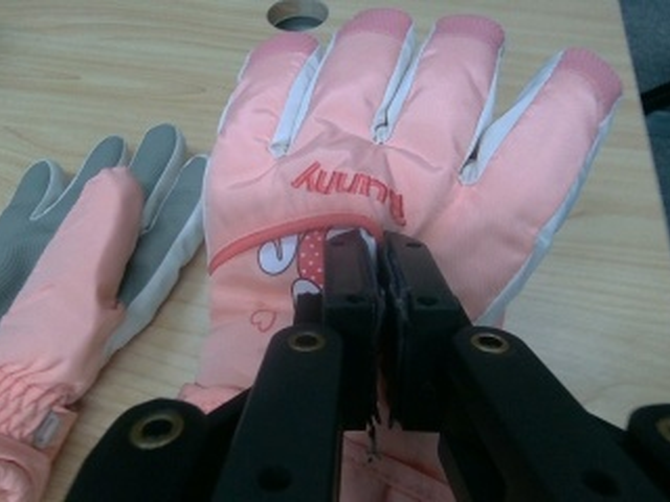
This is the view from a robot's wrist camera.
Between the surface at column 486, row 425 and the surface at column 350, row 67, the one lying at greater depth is the surface at column 350, row 67.
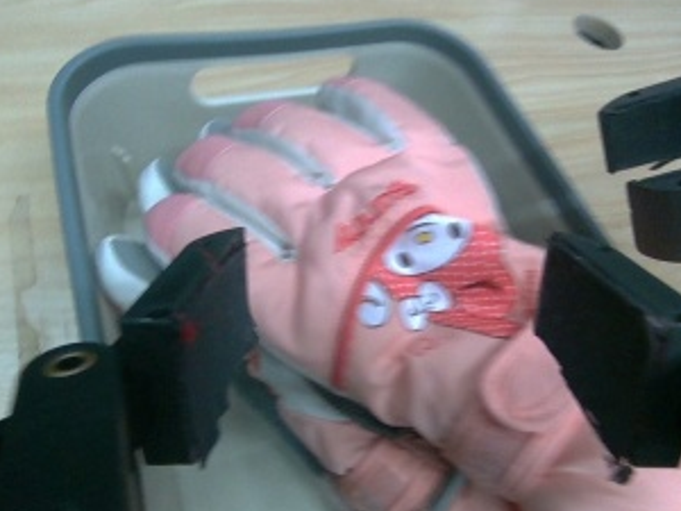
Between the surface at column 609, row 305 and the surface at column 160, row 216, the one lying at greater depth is the surface at column 160, row 216.
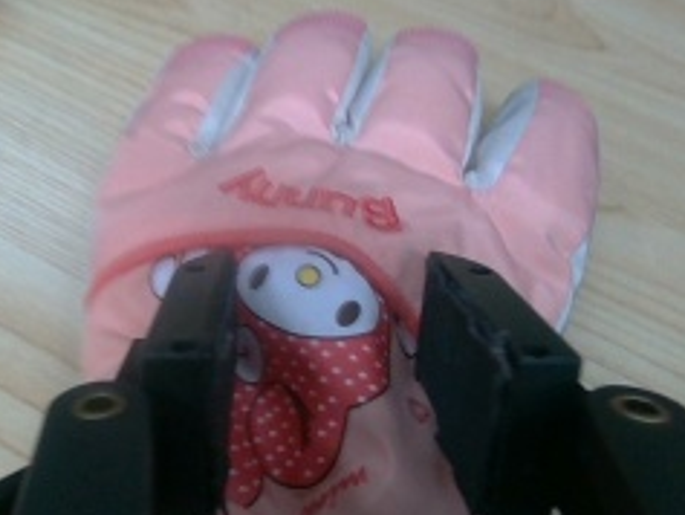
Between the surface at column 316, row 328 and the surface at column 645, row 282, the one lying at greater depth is the surface at column 645, row 282.
